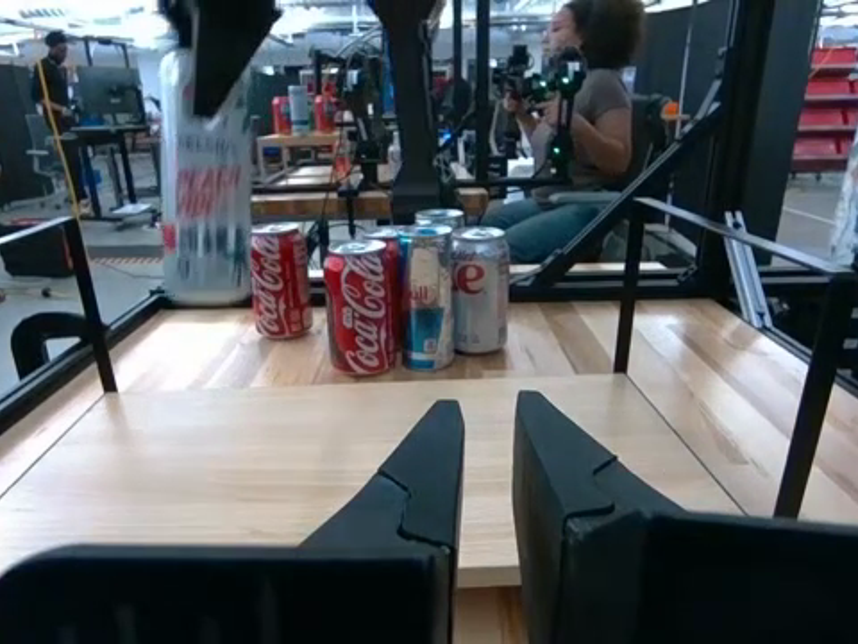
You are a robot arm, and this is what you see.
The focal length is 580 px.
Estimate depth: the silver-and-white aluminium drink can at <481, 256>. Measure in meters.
0.565 meters.
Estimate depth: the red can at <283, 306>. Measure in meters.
0.647 meters.
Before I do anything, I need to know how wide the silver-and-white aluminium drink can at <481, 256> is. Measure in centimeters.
5.6 centimeters.
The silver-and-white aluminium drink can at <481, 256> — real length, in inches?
5.0 inches.
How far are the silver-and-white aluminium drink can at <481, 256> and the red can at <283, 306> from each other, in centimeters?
23.1 centimeters.
